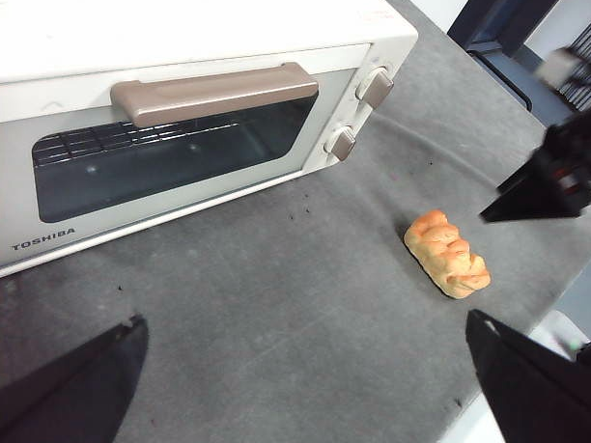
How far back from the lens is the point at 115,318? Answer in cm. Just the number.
35.5
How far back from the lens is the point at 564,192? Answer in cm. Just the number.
37.3
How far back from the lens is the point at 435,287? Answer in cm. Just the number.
50.8
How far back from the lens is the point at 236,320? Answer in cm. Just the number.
39.2
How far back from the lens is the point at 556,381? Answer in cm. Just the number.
8.0
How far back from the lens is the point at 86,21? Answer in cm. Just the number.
23.9
